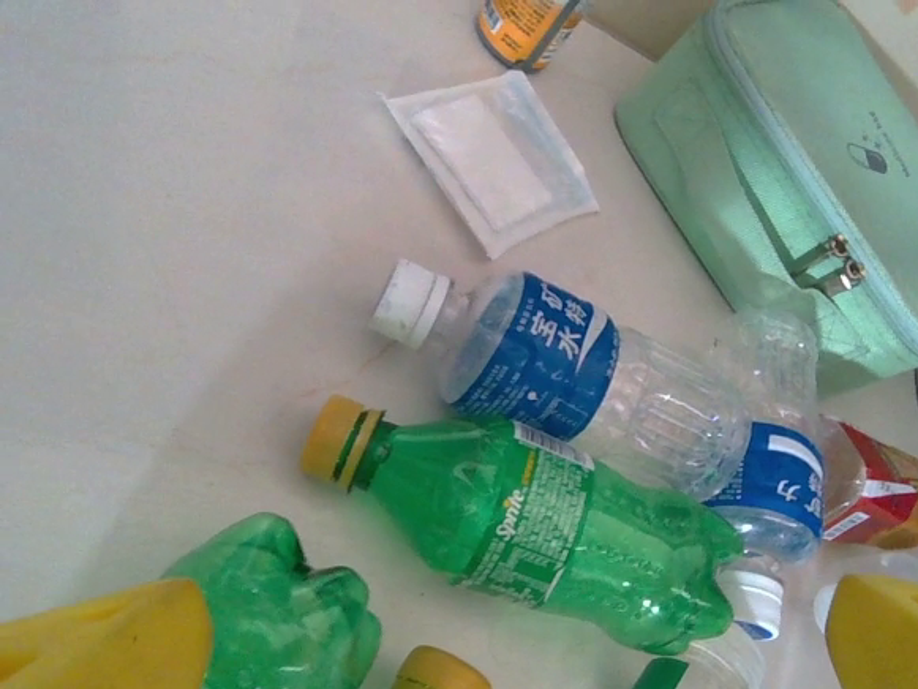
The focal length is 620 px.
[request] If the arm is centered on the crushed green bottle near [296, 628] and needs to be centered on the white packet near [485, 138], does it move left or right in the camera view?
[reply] right
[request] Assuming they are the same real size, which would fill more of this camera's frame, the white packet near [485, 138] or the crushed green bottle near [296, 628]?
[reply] the crushed green bottle
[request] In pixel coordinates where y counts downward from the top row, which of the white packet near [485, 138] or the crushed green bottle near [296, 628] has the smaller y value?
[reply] the white packet
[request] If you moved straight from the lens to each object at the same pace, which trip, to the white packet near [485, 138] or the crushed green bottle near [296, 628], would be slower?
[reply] the white packet
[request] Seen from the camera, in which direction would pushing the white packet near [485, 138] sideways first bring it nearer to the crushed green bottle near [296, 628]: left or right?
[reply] left
